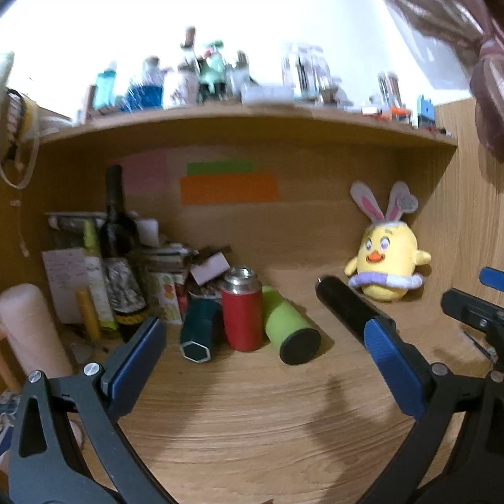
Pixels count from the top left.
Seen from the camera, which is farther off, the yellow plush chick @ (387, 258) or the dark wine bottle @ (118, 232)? yellow plush chick
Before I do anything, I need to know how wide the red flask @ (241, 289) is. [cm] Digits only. 5.8
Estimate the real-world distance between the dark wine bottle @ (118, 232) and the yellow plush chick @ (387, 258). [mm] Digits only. 497
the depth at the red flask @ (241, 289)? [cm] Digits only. 33.2
